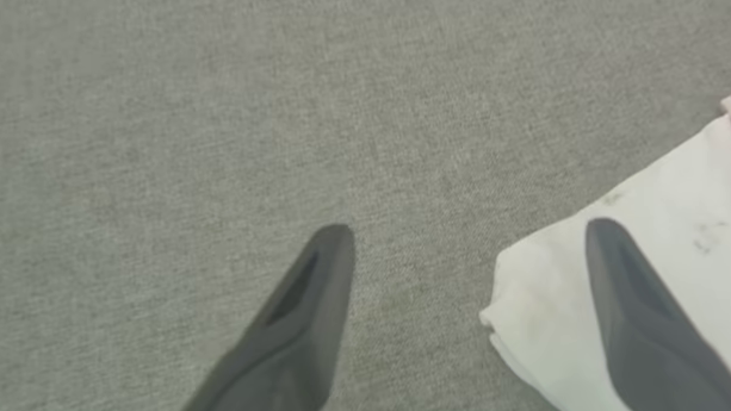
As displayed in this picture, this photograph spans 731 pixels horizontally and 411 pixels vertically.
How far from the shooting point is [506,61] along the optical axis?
0.21 m

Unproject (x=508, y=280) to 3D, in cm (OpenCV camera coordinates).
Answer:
(4.1, 2.2, 16.7)

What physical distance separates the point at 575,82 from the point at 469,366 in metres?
0.11

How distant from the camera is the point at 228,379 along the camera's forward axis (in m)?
0.08

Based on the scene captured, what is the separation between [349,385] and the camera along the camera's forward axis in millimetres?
172

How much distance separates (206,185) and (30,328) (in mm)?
66

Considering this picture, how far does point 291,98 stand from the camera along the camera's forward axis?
0.22 m

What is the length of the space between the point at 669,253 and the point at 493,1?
12.5 cm

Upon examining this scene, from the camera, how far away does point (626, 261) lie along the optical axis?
8.4cm

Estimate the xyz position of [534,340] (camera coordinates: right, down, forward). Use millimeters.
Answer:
(46, 37, 156)

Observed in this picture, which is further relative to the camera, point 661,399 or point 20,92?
point 20,92

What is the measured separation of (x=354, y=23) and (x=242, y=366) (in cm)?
18.1

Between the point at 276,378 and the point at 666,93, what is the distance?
178 mm

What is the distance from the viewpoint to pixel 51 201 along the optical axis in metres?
0.22

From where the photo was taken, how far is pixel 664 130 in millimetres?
188

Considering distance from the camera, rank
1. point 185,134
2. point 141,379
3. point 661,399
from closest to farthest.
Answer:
point 661,399 → point 141,379 → point 185,134

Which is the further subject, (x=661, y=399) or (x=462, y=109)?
(x=462, y=109)

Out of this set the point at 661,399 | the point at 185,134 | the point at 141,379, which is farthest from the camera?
the point at 185,134

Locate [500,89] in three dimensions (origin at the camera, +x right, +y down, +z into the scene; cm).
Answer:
(4.8, -4.3, 20.7)

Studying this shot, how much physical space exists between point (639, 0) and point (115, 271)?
0.701 ft

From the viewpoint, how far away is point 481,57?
21.5 centimetres

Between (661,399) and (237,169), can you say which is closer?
(661,399)

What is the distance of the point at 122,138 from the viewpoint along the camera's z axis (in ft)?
0.74
